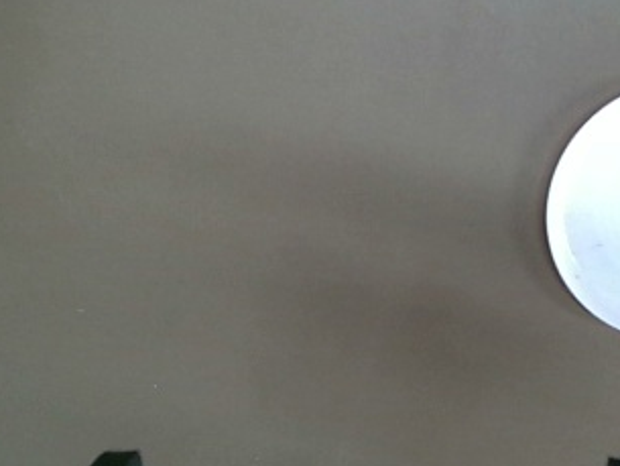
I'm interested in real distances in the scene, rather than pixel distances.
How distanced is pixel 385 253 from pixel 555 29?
0.20 meters

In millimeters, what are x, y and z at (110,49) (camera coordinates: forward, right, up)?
(566, -136, 128)

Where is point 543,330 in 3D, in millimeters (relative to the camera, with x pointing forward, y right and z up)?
(564, 171, -72)

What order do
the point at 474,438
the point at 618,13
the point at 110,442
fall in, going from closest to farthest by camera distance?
the point at 618,13, the point at 474,438, the point at 110,442

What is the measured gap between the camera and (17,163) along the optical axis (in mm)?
599

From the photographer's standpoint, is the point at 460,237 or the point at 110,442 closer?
the point at 460,237

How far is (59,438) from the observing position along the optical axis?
2.132 feet

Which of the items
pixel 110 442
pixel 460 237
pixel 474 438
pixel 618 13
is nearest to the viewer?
pixel 618 13

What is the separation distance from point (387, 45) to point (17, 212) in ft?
0.97

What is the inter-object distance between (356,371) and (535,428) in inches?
5.58

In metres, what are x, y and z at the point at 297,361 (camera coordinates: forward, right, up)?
(0.601, -0.007, -0.095)

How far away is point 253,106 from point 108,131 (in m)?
0.10

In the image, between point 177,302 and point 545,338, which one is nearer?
point 545,338

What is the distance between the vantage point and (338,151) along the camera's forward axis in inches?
21.91

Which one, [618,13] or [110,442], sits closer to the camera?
[618,13]

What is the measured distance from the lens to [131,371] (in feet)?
2.05

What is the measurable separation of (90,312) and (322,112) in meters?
0.23

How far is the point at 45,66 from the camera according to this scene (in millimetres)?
577

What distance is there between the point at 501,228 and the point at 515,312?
0.209 feet

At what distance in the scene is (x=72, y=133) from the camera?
0.59m

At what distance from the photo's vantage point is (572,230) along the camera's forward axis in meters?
0.54

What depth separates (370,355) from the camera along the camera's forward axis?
0.59 metres

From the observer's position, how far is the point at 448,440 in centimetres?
59.7
